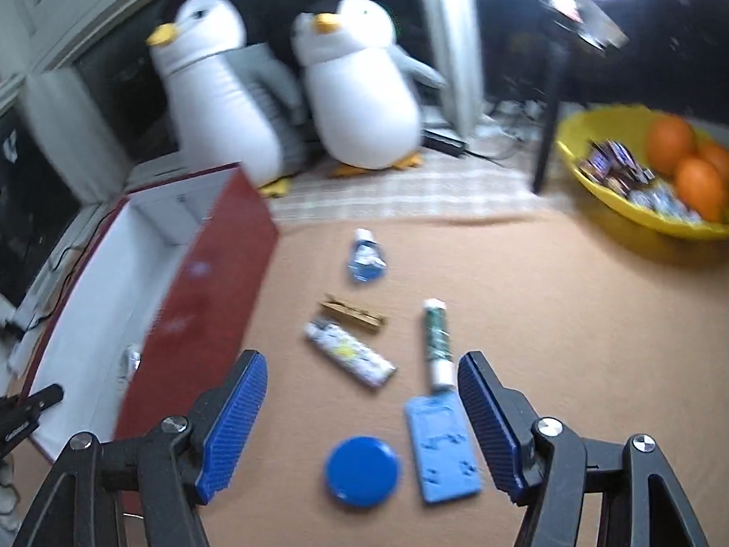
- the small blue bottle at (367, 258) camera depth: 0.309 m
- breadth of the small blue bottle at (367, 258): 0.034 m
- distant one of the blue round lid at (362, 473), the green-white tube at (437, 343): the green-white tube
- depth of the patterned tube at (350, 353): 0.263 m
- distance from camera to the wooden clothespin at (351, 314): 0.283 m
